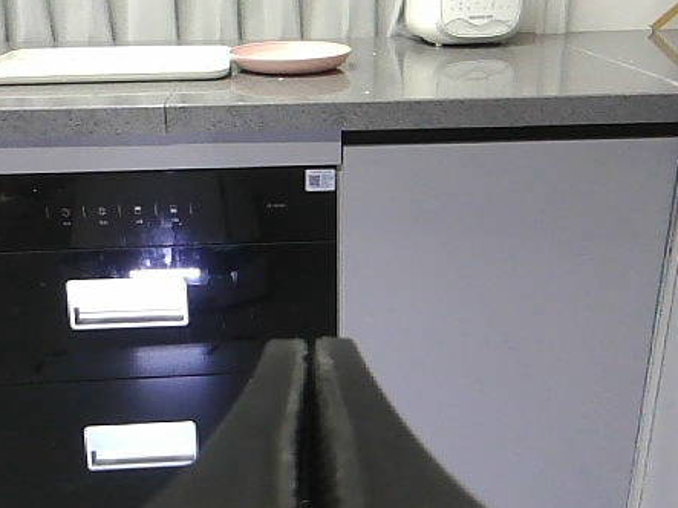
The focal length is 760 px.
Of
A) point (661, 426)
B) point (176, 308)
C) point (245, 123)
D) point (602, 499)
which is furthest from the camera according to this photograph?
point (602, 499)

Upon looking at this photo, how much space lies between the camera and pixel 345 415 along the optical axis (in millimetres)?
93

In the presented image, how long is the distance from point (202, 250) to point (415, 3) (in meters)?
0.69

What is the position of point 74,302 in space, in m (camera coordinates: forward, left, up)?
(1.064, 0.372, -0.068)

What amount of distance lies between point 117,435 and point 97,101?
508 mm

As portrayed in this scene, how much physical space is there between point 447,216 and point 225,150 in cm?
31.7

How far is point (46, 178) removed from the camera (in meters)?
0.99

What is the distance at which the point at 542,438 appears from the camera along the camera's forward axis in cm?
122.2

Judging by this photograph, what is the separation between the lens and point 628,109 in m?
1.00

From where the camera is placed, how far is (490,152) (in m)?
1.02

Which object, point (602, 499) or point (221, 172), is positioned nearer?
point (221, 172)

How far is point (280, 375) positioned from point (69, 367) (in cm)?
108.3

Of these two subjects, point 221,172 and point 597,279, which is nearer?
point 221,172

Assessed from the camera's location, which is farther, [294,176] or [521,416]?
[521,416]

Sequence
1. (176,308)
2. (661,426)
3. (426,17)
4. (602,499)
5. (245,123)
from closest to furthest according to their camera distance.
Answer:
(245,123)
(176,308)
(661,426)
(602,499)
(426,17)

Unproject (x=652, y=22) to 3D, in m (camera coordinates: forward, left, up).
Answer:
(1.591, -0.653, 0.485)

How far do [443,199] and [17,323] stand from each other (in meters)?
0.62

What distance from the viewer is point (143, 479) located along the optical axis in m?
1.20

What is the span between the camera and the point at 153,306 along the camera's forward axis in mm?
1078

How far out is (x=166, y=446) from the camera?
1.17 metres

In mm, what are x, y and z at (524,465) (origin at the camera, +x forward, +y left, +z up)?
(1242, -291, -334)

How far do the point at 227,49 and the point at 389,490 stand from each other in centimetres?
128.9

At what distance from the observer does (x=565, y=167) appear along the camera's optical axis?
3.406ft
